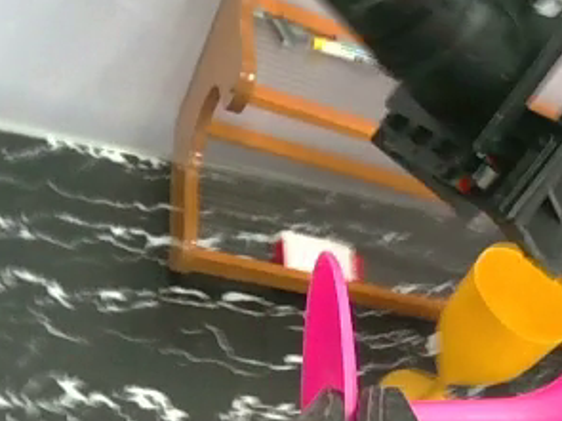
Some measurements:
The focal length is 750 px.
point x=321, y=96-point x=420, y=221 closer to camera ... Point x=321, y=96.
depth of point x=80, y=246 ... 61.0 cm.
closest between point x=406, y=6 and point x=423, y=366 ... Point x=406, y=6.
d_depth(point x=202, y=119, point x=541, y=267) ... 28.9 cm.
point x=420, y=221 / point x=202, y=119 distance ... 25.4 cm.
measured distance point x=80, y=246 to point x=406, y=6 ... 39.0 cm.
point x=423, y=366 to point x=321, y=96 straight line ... 24.4 cm.
